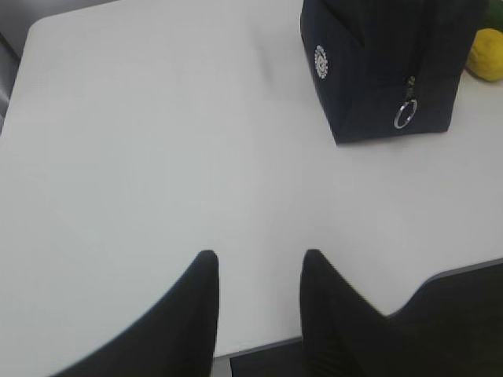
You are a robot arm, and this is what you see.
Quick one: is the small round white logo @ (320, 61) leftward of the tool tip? No
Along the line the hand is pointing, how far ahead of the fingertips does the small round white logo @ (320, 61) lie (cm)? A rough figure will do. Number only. 24
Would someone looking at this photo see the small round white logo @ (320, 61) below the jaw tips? No
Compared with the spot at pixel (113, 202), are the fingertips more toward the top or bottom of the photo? Bottom
